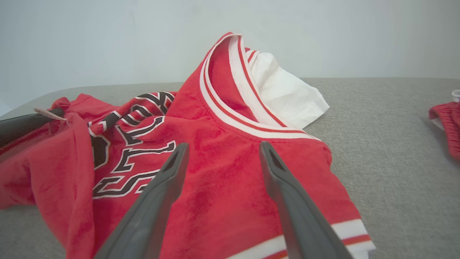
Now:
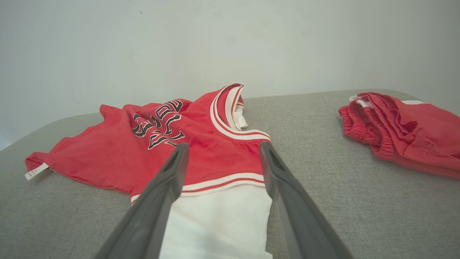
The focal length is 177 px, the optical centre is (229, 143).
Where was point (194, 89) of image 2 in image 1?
hidden
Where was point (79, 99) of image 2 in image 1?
[75, 69]
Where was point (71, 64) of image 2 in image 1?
[64, 26]
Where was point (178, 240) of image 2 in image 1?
out of view
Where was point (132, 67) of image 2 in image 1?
[133, 32]
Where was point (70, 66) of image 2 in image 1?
[63, 28]
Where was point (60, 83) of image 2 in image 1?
[54, 49]
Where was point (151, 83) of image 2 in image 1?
[155, 52]
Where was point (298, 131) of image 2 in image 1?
[368, 140]
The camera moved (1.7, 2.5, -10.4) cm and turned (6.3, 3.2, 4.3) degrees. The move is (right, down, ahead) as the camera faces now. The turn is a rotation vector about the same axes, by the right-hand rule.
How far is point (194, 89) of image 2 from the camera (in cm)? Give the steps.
In image 1: hidden, so can't triangulate
Depth ≈ 62.4 cm
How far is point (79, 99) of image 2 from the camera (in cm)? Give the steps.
In image 1: (75, 69)
Lens distortion: too large to triangulate
Depth ≈ 68.8 cm
